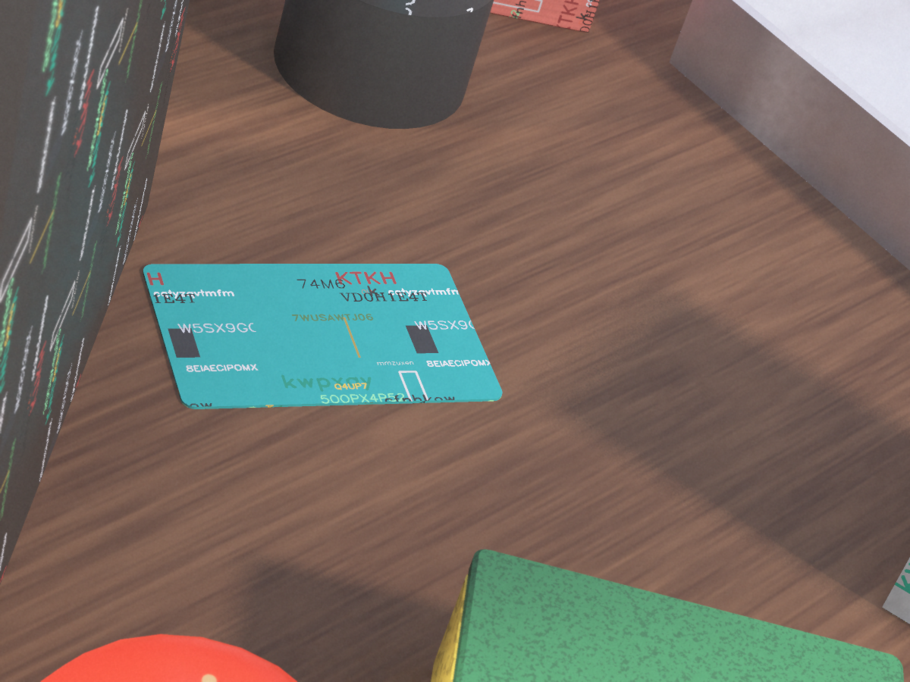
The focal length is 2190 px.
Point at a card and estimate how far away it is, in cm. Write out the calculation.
Pixel: (317, 335)
Edges: (161, 336), (478, 336)
Span in the image = 478 - 161 = 317 px
Actual span ~ 8.6 cm
Depth = focal length * actual span / span in the image = 2190 * 8.6 / 317 = 59.4 cm
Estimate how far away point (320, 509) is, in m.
0.52
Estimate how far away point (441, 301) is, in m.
0.59
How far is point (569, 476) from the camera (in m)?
0.55
